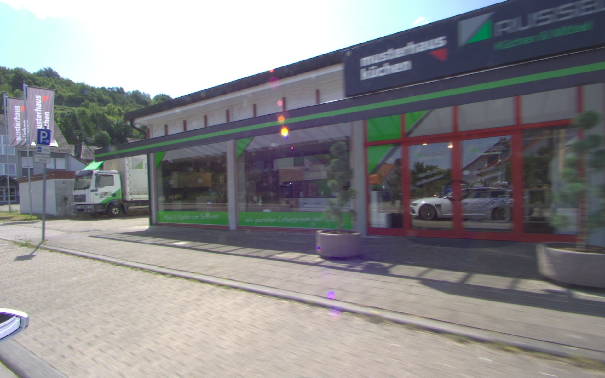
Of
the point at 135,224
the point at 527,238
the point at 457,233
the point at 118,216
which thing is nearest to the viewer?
the point at 527,238

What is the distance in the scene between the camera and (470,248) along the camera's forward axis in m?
5.80

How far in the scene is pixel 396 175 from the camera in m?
11.4

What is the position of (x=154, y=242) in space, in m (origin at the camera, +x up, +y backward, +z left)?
(-1.18, -8.03, 3.85)

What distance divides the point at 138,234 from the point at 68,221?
7776 millimetres

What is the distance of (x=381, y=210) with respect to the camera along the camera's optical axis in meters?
8.19

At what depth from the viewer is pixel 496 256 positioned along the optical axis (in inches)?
207

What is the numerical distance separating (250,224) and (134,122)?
6.48 metres

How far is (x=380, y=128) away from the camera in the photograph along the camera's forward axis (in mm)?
7623

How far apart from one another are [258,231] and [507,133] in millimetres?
6909

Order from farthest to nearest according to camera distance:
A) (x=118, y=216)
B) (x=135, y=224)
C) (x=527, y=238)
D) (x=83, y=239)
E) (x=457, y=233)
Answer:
(x=118, y=216)
(x=135, y=224)
(x=83, y=239)
(x=457, y=233)
(x=527, y=238)

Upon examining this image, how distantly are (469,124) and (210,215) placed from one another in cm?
838

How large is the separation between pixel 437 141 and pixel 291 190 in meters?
5.85

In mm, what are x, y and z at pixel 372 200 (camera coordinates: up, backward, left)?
(-130, -7889, -1782)

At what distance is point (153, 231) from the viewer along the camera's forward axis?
1037cm

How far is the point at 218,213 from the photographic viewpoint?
10759mm

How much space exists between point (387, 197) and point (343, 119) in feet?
13.7

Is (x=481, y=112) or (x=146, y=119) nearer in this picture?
(x=481, y=112)

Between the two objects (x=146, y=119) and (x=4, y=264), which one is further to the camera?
(x=146, y=119)

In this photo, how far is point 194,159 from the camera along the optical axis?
12.8 meters

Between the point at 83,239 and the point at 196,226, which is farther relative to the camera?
the point at 196,226

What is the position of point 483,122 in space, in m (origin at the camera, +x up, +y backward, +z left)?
(1.46, -6.44, -3.77)

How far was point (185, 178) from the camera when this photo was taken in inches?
520
